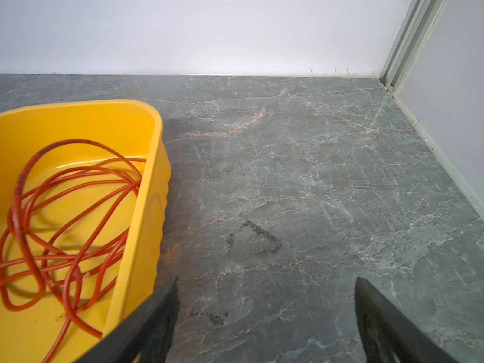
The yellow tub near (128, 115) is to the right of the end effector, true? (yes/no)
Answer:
no
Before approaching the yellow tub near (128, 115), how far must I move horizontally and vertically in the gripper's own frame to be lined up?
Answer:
5.3 inches to the left and 1.8 inches up
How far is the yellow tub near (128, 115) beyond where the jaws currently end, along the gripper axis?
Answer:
5.8 inches
